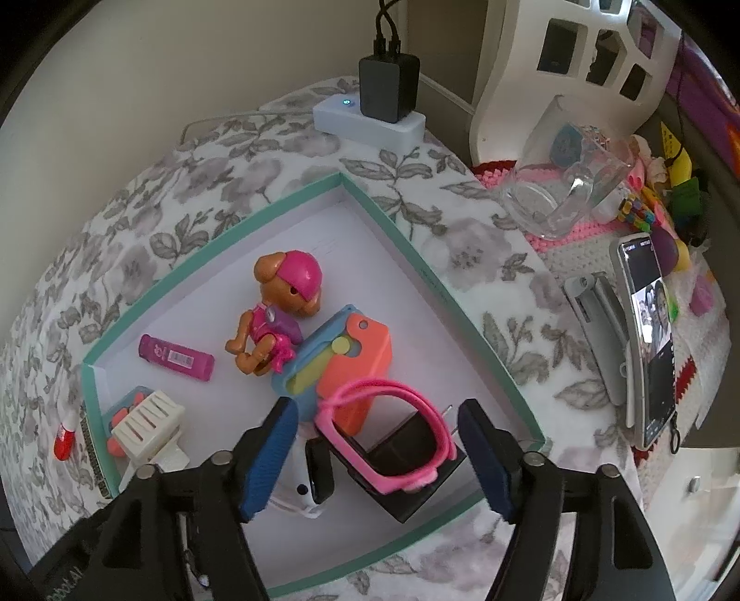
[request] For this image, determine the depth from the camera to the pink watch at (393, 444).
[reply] approx. 0.135 metres
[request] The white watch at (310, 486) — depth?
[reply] approx. 0.124 metres
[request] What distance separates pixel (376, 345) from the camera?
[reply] approx. 0.158 metres
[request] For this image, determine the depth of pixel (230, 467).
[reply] approx. 0.068 metres
